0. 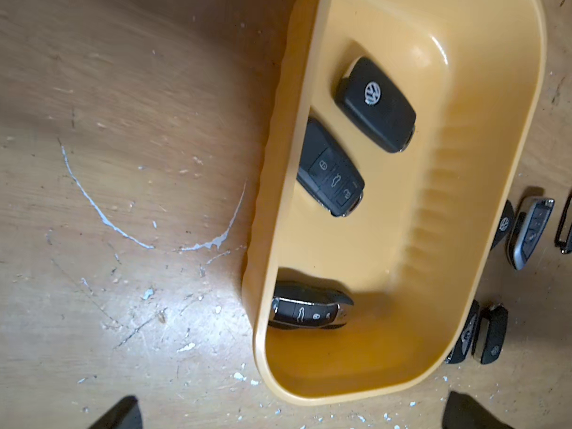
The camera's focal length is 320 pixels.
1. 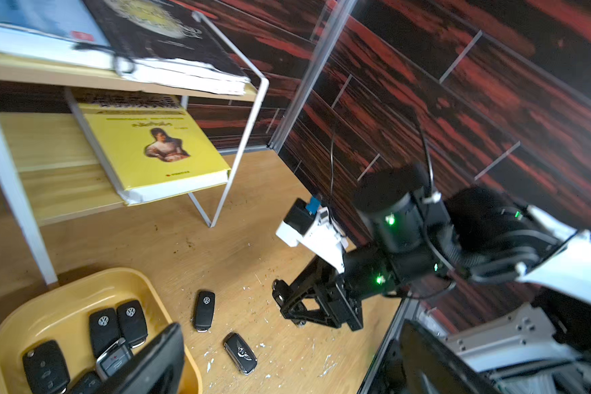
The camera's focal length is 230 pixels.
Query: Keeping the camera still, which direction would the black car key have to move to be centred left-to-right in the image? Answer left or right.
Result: right
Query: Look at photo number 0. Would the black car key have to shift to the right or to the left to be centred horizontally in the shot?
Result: left
